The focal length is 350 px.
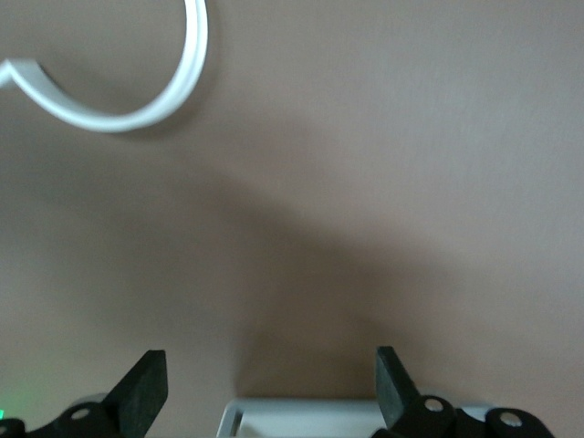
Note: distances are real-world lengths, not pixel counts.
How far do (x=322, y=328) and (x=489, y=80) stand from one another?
25.8cm

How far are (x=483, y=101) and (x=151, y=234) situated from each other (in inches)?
11.90

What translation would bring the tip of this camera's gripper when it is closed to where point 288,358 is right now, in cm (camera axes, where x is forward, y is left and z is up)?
(20.1, -0.4, -7.7)

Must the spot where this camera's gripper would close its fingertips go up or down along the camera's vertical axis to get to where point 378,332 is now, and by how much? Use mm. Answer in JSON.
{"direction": "down", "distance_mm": 45}

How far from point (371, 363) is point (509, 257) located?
6.52 inches

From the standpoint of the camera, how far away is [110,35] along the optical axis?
273 mm

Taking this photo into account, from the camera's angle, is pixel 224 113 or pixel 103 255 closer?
pixel 224 113

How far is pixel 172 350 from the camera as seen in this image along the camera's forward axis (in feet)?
1.227

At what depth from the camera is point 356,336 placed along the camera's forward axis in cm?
34.9

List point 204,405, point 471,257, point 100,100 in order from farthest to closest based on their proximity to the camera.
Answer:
point 204,405 > point 471,257 > point 100,100

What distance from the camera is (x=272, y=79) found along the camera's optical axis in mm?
276

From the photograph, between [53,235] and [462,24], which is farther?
[53,235]

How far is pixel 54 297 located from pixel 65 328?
0.038 m

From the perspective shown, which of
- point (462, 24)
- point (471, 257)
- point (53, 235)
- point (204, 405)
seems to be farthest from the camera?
point (204, 405)

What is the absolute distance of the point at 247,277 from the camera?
1.104 ft

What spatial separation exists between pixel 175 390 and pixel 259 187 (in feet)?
0.838

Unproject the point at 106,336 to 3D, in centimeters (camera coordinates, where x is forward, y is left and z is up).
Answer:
(37.4, 20.1, -12.1)

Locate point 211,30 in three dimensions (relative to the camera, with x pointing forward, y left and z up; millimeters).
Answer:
(267, 64, 147)

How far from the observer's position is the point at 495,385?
13.99 inches

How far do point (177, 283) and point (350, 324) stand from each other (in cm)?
17.4

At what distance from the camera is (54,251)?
13.53 inches

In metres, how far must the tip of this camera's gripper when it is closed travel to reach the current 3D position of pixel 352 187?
0.174

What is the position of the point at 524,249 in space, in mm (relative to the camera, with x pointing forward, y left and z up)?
(306, -200, -23)

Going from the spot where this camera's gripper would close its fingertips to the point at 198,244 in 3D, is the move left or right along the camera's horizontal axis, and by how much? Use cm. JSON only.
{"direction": "left", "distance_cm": 7.9}

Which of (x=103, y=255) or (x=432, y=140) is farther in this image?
(x=103, y=255)

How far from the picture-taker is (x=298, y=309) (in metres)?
0.344

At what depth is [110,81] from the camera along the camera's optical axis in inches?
11.22
